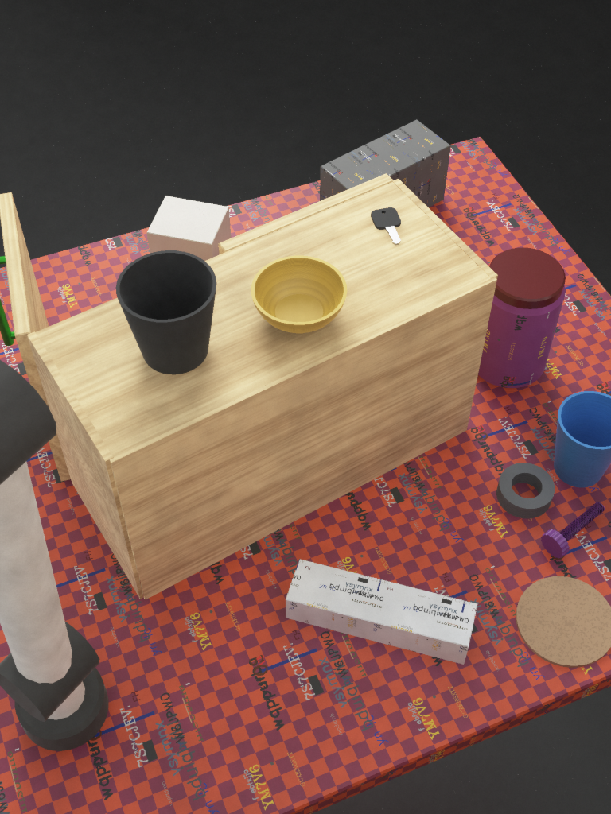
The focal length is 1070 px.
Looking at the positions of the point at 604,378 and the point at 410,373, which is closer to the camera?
the point at 410,373

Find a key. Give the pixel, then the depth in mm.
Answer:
[387, 222], 1039 mm

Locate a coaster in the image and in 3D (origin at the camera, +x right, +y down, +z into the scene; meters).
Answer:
(565, 622), at (0.251, 0.208, 1.033)

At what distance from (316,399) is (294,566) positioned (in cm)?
19.9

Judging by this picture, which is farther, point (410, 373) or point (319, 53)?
point (319, 53)

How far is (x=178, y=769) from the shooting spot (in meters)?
0.949

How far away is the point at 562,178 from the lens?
2840 millimetres

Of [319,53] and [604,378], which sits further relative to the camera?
[319,53]

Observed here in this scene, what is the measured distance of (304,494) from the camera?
1080mm

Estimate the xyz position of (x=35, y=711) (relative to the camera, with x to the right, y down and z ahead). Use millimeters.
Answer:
(-224, 254, 890)

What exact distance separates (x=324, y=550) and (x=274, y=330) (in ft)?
0.836

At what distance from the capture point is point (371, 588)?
101.6 cm

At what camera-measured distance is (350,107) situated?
302.7 centimetres

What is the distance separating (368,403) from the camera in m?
1.025

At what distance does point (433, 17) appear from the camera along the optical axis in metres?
3.309

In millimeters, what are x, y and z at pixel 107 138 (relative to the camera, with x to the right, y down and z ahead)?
(-545, -738, 2940)

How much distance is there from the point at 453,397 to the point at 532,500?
0.133 metres

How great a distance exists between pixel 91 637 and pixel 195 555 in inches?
4.92

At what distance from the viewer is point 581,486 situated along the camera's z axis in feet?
3.710
